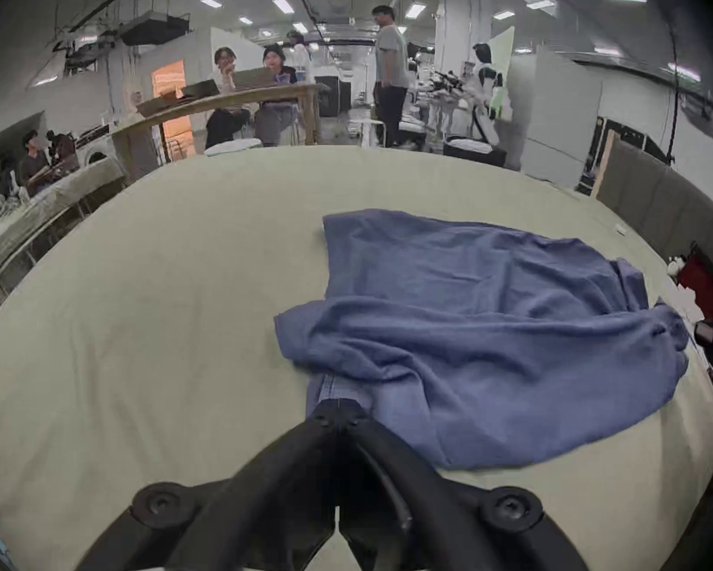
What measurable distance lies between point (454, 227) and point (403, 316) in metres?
0.208

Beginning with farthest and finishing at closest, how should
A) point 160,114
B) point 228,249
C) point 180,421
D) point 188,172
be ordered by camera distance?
point 160,114, point 188,172, point 228,249, point 180,421

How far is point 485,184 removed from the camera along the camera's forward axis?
1.974 ft

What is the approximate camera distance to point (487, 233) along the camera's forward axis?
0.340m

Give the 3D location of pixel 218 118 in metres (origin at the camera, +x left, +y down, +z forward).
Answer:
(1.217, -1.548, 1.752)

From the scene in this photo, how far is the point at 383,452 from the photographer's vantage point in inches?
2.92

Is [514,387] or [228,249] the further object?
[228,249]

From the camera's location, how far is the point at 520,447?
0.126 m

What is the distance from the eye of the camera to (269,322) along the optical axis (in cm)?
21.7

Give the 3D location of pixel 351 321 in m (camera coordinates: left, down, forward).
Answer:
(0.004, 0.029, 0.201)

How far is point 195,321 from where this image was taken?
210 mm

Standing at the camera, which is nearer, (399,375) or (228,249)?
(399,375)

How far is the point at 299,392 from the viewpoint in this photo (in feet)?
0.558

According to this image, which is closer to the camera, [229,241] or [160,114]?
[229,241]

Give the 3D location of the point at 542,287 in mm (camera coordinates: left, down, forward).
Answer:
(-238, 1, 270)

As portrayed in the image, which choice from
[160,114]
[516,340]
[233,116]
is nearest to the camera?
[516,340]

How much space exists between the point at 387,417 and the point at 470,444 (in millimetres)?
60

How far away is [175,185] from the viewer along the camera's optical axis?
1.768ft

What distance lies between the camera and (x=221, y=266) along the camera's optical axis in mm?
275

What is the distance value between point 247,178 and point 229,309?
1.414 ft

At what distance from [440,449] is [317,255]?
23.9 centimetres

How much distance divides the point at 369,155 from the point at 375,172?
0.198m

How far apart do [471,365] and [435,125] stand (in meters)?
3.988
